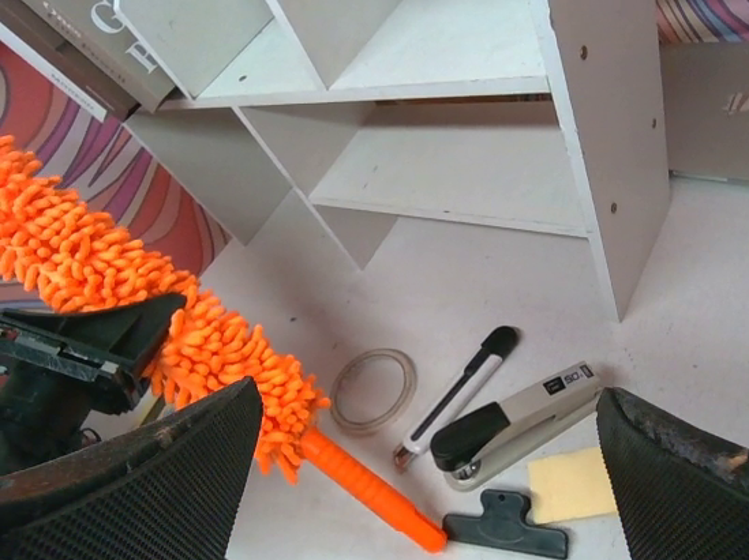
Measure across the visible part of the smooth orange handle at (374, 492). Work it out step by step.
True size ≈ 13.8 cm
Opposite edges: (303, 437), (444, 547)
Size in the image = √((444 − 303)² + (547 − 437)²) = 179 px
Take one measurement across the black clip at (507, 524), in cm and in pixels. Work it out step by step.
True size ≈ 4.3 cm
Opposite edges: (503, 549), (513, 492)
Size in the image = √((513 − 503)² + (549 − 492)²) = 58 px
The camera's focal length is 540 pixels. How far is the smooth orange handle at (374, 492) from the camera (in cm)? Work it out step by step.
Distance = focal length × true size ÷ size in the image = 540 × 13.8 ÷ 179 = 41.6 cm
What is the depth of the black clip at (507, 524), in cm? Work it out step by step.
Distance = focal length × true size ÷ size in the image = 540 × 4.3 ÷ 58 = 40.0 cm
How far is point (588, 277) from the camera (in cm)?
52.3
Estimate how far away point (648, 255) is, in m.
0.502
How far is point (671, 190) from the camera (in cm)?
54.2
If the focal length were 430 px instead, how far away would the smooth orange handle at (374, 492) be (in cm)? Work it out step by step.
Distance = focal length × true size ÷ size in the image = 430 × 13.8 ÷ 179 = 33.2 cm
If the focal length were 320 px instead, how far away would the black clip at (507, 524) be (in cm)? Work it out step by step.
Distance = focal length × true size ÷ size in the image = 320 × 4.3 ÷ 58 = 23.7 cm
